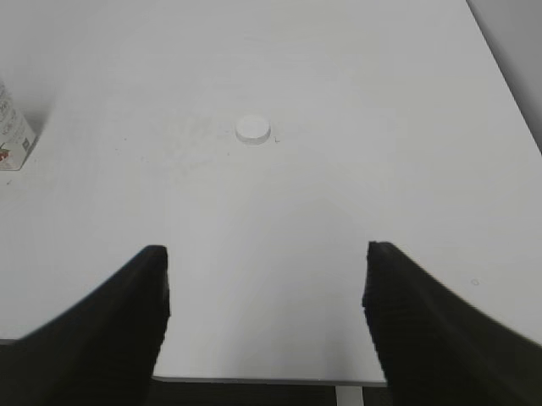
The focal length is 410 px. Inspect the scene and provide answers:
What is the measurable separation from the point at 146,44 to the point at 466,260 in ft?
1.559

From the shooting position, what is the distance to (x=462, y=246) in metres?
0.389

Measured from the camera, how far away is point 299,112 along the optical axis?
0.496 m

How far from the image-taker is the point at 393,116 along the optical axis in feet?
1.620

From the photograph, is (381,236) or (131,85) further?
(131,85)

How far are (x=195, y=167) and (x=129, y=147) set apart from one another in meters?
0.079

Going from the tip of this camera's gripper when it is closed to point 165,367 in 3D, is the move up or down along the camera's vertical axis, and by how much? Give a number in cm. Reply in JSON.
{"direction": "down", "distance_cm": 11.2}

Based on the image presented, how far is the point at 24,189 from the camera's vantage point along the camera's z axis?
16.55 inches

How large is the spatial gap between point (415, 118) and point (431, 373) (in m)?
0.449

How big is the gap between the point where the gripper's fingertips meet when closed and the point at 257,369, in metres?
0.230

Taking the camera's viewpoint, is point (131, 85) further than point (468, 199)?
Yes

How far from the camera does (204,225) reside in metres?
0.398

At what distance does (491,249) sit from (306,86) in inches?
11.03

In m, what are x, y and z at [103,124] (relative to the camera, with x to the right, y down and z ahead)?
(-0.193, -0.072, 0.477)

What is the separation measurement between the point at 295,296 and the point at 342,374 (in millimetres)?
70

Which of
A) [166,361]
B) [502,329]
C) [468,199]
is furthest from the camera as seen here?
[468,199]

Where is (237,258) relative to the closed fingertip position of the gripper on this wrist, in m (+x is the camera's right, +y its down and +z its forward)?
(-0.031, 0.039, 0.256)

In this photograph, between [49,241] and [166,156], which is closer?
[49,241]

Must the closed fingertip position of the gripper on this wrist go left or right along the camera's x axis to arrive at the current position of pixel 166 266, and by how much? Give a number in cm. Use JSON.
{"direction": "left", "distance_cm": 2.9}

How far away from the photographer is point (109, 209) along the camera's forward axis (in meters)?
0.407

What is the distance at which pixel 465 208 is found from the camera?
41.5cm

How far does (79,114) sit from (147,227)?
18.7 centimetres

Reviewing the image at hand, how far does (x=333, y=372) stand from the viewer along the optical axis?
32.0 cm

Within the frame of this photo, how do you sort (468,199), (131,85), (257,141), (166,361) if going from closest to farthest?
(166,361) < (468,199) < (257,141) < (131,85)

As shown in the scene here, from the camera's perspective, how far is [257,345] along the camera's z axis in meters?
0.331

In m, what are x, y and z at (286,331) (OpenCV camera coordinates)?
(0.011, 0.117, 0.338)

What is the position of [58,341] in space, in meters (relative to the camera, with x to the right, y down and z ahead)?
(-0.037, 0.027, 0.073)
